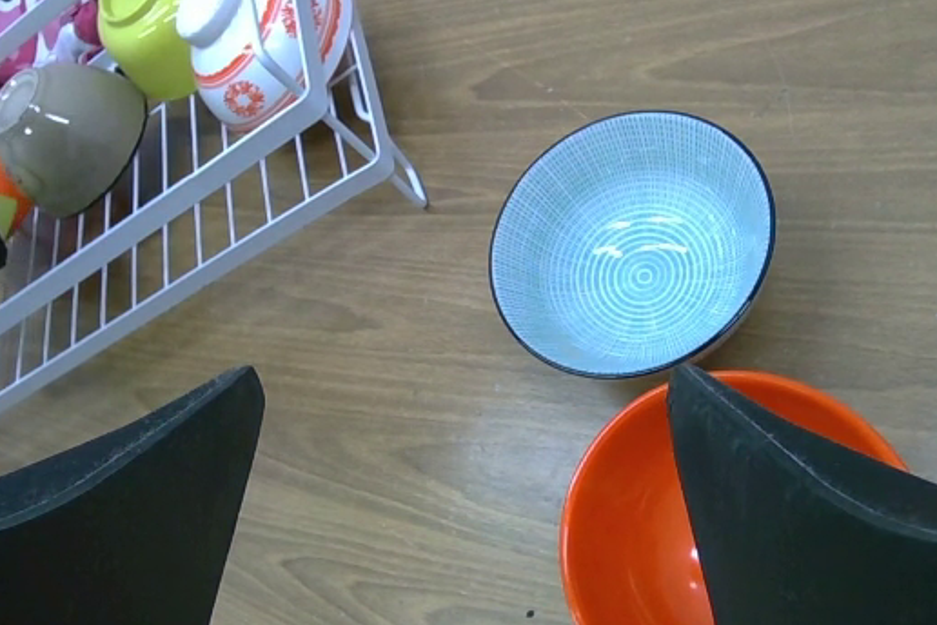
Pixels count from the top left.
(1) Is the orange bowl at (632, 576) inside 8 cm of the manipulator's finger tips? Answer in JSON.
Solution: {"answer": false}
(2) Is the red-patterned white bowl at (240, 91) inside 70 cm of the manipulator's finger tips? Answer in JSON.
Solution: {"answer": true}
